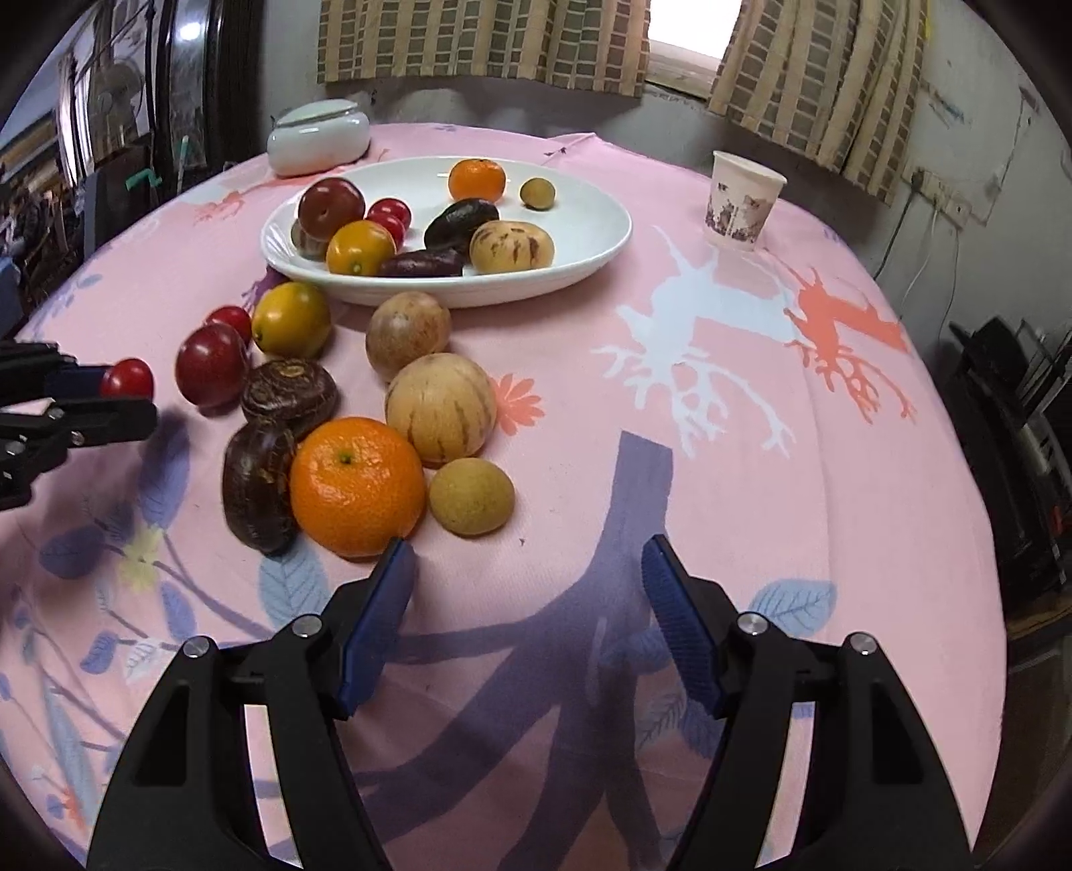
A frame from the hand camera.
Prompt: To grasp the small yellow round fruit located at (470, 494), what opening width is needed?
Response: about 1.1 inches

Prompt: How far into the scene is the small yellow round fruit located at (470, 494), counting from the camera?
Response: about 4.9 inches

